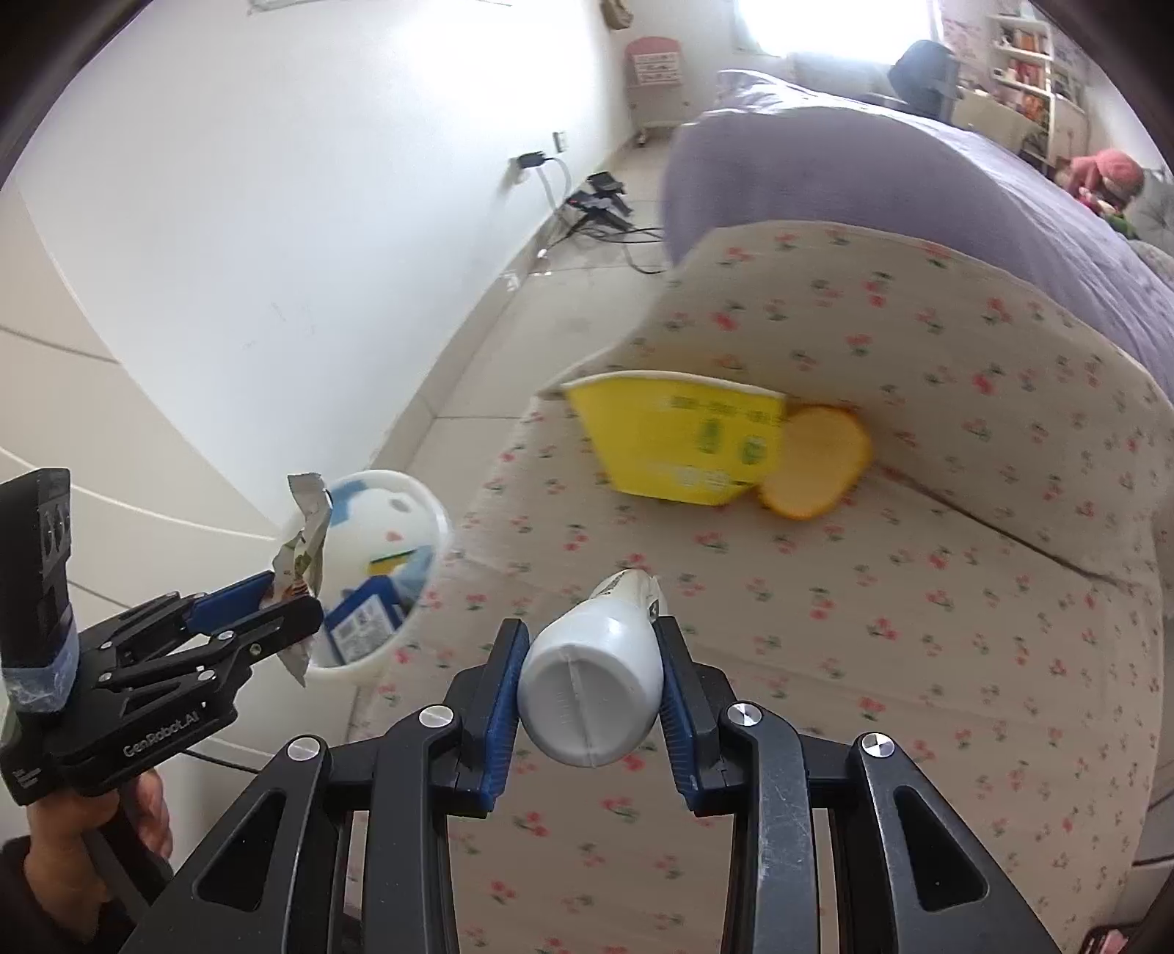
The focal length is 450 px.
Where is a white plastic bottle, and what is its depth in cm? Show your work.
Pixel: (593, 671)
Edges: (523, 665), (662, 669)
Apparent size = √((662 − 523)² + (669 − 665)²) = 139 px
True size ≈ 3.0 cm
Distance from the camera = focal length × true size ÷ apparent size = 450 × 3.0 ÷ 139 = 9.7 cm
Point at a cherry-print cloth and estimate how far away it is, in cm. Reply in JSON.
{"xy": [968, 581], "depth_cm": 20.7}
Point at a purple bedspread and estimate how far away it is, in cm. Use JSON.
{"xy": [784, 150], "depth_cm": 17.7}
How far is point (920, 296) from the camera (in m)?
0.16
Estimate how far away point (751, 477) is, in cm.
24.1
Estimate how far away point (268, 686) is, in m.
0.41
